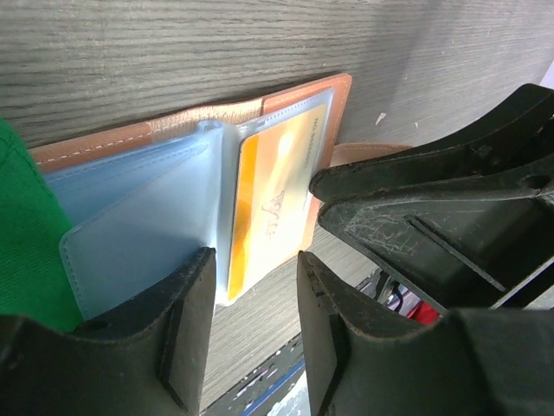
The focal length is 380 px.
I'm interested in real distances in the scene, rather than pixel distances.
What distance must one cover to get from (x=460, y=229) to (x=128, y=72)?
13.7 centimetres

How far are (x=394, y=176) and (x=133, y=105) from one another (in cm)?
12.8

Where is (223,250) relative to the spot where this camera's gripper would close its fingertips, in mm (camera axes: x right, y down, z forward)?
(-13, -2, 4)

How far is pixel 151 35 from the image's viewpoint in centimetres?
9.5

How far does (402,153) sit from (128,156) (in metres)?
0.132

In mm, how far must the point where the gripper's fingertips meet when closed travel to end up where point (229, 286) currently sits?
30

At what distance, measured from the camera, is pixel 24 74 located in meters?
0.078

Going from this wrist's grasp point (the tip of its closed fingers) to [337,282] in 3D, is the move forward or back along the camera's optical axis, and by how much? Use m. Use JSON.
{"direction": "back", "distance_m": 0.042}

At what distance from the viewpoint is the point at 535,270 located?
148 mm

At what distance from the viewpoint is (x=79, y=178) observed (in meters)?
0.092

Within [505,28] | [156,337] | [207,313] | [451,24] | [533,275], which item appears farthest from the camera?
[505,28]

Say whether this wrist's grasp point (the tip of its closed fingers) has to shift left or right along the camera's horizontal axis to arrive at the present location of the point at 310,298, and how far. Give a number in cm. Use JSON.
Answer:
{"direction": "right", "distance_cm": 1.8}

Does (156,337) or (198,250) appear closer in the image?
(156,337)

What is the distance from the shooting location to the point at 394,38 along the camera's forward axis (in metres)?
0.189

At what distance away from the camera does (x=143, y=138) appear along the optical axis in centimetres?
10.7

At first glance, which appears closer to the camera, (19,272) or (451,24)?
(19,272)

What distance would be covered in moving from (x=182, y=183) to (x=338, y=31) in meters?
0.091

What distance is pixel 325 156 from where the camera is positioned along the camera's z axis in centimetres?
18.6

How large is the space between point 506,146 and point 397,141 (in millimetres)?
88

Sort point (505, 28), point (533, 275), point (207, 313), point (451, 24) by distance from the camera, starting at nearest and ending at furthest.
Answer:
point (207, 313)
point (533, 275)
point (451, 24)
point (505, 28)

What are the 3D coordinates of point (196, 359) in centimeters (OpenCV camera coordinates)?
(-2.3, 4.3, 10.4)

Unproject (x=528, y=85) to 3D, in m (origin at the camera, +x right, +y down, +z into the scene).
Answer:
(0.122, -0.060, 0.187)

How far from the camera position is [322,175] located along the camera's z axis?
7.19 inches

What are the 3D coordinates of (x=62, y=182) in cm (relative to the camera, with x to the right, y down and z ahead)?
(-5.3, -0.6, 9.0)

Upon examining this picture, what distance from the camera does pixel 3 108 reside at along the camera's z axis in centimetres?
7.8

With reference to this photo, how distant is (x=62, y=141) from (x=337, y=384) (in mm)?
85

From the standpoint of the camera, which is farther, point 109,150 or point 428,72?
point 428,72
